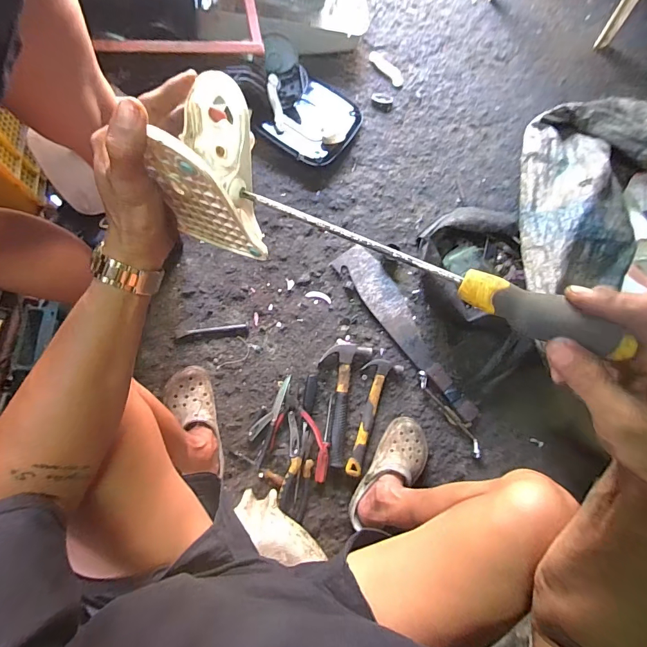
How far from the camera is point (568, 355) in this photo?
0.23m

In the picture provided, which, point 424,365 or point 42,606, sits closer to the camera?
point 42,606

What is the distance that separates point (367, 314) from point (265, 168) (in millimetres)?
486

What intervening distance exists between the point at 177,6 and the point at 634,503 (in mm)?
1221

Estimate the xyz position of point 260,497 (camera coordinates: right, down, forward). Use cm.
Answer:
(-13.9, 38.3, 81.8)

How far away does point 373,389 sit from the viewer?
90.0cm

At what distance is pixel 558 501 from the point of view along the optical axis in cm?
39.7

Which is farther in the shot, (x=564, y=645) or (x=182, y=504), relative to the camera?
(x=182, y=504)

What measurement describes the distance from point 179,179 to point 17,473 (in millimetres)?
264

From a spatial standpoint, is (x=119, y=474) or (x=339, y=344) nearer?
(x=119, y=474)

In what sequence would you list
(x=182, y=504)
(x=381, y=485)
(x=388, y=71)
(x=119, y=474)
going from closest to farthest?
(x=119, y=474) → (x=182, y=504) → (x=381, y=485) → (x=388, y=71)

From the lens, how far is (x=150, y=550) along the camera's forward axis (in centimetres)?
43.0

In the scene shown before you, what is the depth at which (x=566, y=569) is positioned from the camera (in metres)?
0.33

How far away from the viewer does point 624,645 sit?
29.7cm

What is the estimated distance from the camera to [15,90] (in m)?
0.41

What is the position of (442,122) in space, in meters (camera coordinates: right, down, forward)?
(0.357, -0.605, 1.118)

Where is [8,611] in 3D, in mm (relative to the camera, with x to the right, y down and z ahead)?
(-190, 174, 224)

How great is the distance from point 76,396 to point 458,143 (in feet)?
3.82

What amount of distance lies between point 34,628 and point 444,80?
143.2 cm

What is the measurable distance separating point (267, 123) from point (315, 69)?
0.851 feet

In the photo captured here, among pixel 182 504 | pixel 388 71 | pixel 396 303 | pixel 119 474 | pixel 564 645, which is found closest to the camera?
pixel 564 645

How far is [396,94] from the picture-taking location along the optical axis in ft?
3.67

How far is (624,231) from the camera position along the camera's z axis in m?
0.81
